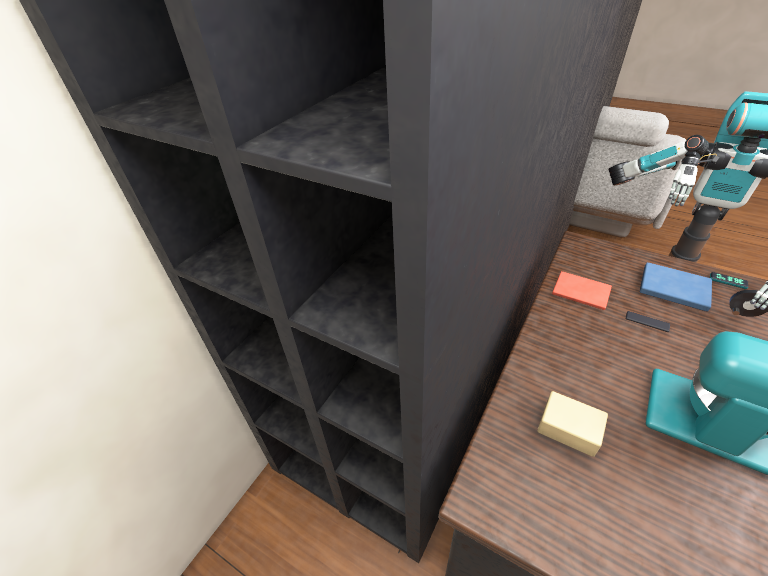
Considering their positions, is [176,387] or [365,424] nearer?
[365,424]

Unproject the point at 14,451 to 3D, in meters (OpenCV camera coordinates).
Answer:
(-0.975, 0.432, 1.090)

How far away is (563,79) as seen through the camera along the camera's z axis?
4.016ft

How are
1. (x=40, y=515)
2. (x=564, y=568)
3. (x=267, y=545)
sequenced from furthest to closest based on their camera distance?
(x=267, y=545), (x=40, y=515), (x=564, y=568)

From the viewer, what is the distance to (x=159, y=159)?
108.0 centimetres

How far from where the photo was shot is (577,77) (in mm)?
1444

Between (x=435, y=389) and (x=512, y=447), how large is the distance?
49.8 centimetres

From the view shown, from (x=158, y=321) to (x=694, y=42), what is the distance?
265.74 inches

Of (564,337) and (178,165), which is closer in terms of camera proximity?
(178,165)

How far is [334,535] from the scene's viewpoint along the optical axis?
1.97m

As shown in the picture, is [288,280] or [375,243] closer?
[288,280]

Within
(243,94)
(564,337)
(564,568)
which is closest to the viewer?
(243,94)

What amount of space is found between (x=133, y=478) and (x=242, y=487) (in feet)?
2.41

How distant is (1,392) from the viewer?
1.02m

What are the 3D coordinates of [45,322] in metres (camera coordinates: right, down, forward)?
(-0.867, 0.088, 1.057)

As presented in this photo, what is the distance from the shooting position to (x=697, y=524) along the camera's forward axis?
1152 millimetres

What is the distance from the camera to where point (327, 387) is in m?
1.36

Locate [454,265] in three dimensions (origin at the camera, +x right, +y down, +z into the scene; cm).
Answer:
(14.1, -4.5, 82.6)

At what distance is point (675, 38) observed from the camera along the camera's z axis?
17.080ft

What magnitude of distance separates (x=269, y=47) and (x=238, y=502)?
210.9cm

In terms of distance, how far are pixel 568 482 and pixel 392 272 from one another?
32.85 inches

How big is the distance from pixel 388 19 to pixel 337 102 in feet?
1.45

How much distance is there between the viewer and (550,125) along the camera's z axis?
127.6cm
